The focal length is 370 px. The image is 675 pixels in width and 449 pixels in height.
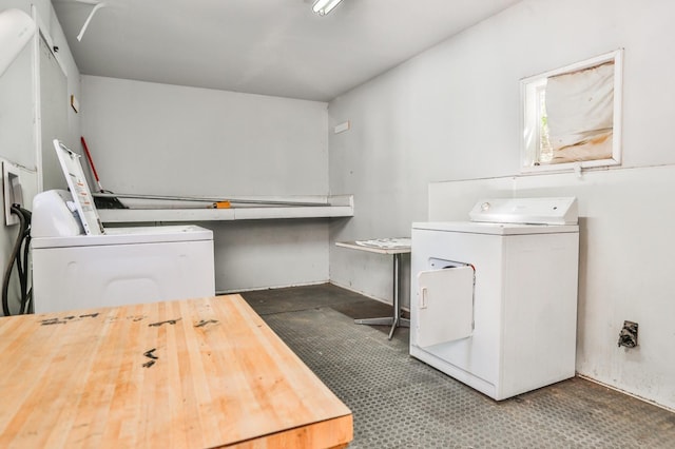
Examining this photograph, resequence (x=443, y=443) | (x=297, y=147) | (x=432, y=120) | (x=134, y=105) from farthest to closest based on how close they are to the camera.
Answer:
1. (x=297, y=147)
2. (x=134, y=105)
3. (x=432, y=120)
4. (x=443, y=443)

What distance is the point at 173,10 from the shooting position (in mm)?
2707

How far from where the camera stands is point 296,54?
3551 mm

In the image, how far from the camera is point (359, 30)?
10.0 feet

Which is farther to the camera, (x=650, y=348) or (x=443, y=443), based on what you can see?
(x=650, y=348)

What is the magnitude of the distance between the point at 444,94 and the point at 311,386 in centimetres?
313

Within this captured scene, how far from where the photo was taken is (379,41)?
3264mm

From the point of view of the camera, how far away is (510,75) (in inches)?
105

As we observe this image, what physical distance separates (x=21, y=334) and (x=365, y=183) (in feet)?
12.3

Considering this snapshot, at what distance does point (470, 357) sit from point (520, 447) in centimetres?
56

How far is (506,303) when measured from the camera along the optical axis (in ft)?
6.47

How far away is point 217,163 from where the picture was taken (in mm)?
4551

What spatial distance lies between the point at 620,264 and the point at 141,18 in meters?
3.64

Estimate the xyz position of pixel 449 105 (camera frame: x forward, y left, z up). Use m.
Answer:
(3.19, -0.96, 1.02)

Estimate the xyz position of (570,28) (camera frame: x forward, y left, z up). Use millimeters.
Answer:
(2291, -1433, 1206)

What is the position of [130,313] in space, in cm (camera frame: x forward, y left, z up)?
(105, 59, -25)

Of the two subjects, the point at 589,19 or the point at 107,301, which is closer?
the point at 107,301

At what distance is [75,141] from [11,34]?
333 centimetres

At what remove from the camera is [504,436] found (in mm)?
1672

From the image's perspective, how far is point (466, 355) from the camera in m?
2.15

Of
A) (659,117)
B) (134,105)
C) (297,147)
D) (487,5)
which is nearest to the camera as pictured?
(659,117)

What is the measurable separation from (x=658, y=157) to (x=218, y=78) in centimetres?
393
